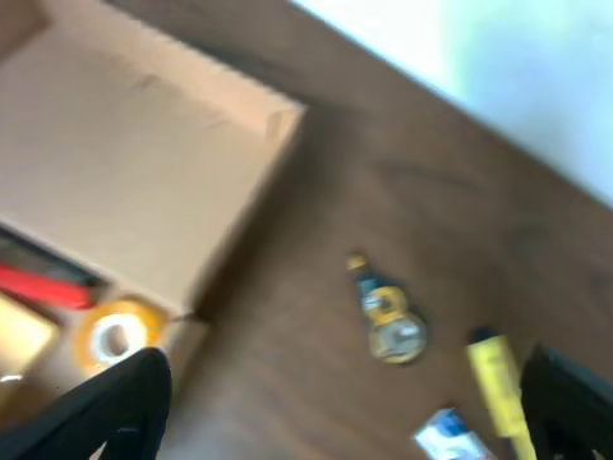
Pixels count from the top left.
Please estimate how far pixel (x=423, y=127) lies from pixel (x=342, y=72). (in m) A rough figure will do. Approximately 0.10 m
What's the camera's distance to the box at (x=104, y=192) in m? A rough figure will do. Approximately 0.26 m
Is it pixel (x=423, y=127) or pixel (x=176, y=300) that's closer to the camera? Pixel (x=176, y=300)
Range to pixel (x=553, y=385) in m? A rough figure will do. Approximately 0.08 m
How far is pixel (x=443, y=221) from me, looking through this camera in m? A rough figure will do. Approximately 0.37 m
